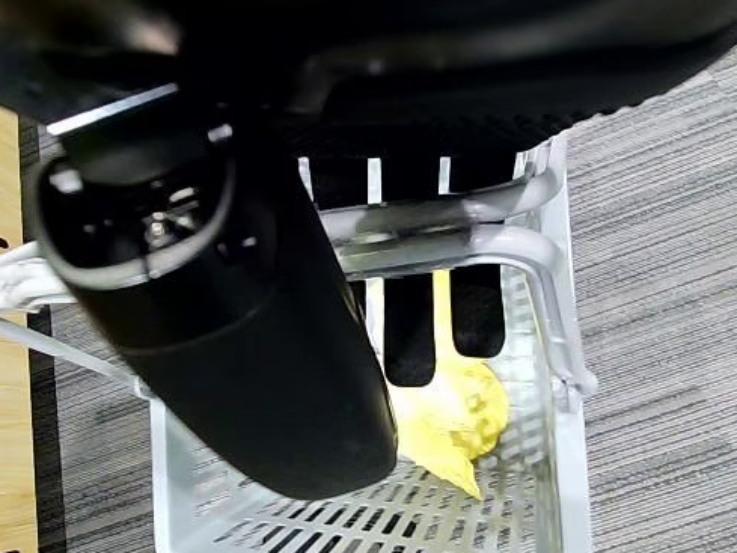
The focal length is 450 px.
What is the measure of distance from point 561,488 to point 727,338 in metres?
0.48

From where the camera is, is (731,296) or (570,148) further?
(570,148)

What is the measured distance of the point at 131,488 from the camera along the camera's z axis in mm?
648

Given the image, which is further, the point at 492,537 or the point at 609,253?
the point at 609,253

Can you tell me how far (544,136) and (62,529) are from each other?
83.5cm

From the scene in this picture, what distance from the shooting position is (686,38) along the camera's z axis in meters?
0.05

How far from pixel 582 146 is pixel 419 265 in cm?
68.8

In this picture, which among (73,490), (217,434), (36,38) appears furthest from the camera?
(73,490)

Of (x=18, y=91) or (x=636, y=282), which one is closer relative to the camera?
(x=18, y=91)

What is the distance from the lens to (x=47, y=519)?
0.65 m

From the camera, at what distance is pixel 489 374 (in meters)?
0.40

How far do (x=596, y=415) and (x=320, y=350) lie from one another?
0.58 meters

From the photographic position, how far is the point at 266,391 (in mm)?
64

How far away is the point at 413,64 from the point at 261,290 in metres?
0.03

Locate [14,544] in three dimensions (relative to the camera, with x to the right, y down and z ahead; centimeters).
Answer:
(-41.9, 31.8, 52.5)

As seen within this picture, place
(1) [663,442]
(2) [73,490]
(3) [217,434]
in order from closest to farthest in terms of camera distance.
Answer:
(3) [217,434] < (1) [663,442] < (2) [73,490]

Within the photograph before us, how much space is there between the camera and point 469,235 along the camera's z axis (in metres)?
0.10

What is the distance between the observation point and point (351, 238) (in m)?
0.10

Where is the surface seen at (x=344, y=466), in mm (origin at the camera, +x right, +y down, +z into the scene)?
(-4, 35, 81)

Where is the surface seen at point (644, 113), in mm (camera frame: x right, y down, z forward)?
(412, -242, 677)

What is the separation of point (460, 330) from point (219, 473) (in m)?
0.28

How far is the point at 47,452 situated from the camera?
0.69m

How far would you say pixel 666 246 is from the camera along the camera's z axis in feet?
1.97
